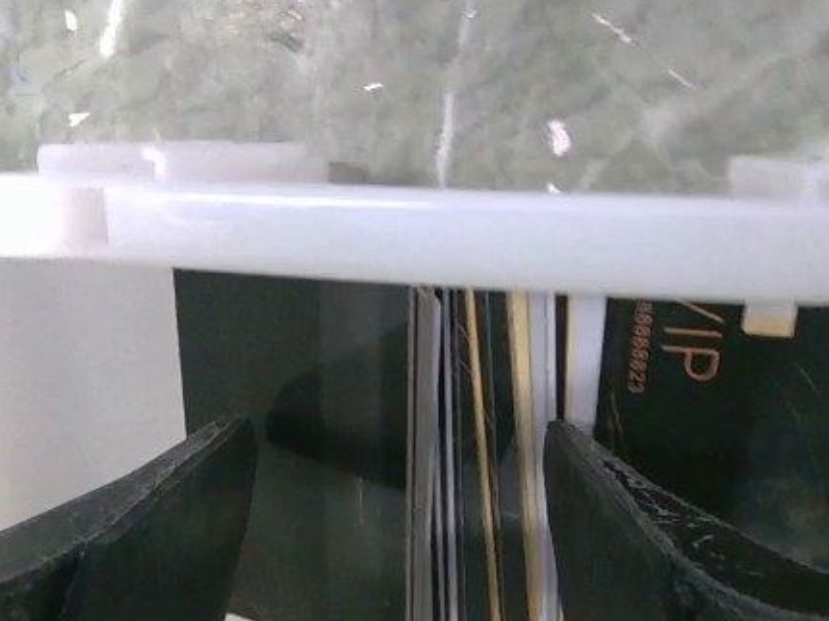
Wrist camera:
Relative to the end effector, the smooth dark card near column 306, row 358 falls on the left.
